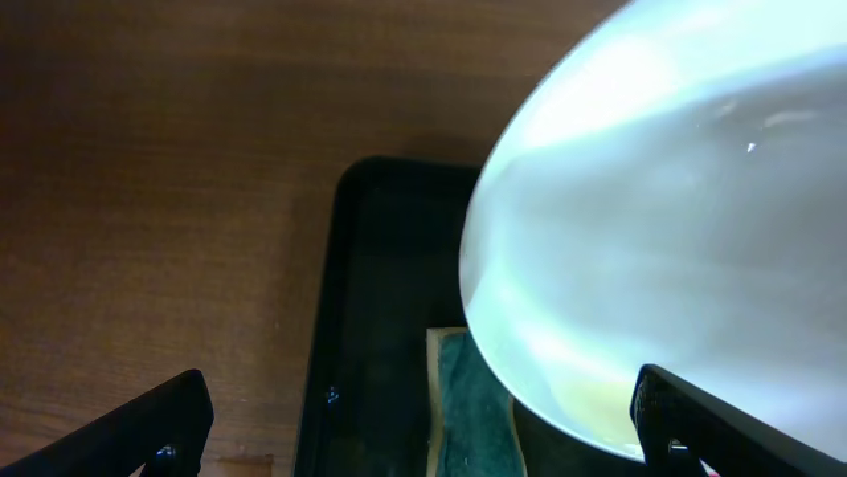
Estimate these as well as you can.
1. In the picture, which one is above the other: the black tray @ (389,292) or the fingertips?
In the picture, the black tray @ (389,292) is above the fingertips.
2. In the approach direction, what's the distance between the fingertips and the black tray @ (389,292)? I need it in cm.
The black tray @ (389,292): 15.7 centimetres.
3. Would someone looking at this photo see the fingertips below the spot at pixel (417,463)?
No.
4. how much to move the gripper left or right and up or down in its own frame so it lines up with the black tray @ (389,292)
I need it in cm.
Go 2.1 centimetres left and 7.6 centimetres down.
